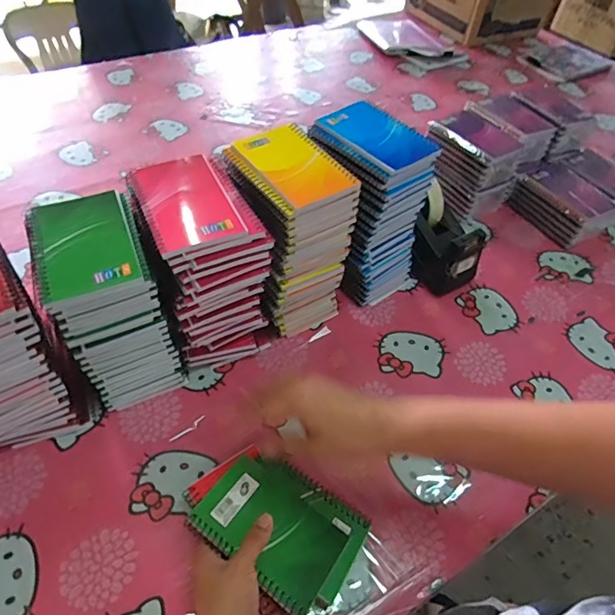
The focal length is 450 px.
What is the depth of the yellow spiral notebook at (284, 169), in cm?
48.6
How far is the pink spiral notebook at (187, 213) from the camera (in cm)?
44.7
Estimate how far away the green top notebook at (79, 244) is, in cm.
41.7
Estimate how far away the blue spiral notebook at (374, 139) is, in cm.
52.8
